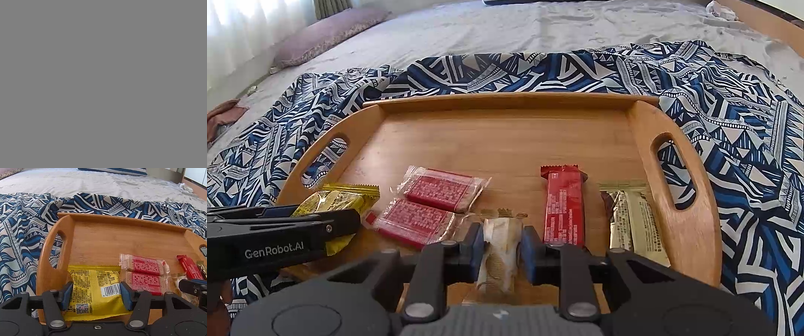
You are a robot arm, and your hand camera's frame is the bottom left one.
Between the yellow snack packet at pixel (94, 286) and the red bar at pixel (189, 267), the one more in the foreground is the yellow snack packet.
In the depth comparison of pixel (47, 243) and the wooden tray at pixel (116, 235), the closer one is pixel (47, 243).
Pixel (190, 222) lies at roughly 43 cm from the camera.
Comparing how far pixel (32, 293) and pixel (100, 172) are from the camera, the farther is pixel (100, 172).
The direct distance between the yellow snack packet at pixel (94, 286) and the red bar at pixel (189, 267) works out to 18 cm.
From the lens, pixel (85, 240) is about 25 cm away.
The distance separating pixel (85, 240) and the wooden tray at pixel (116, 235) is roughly 7 cm.
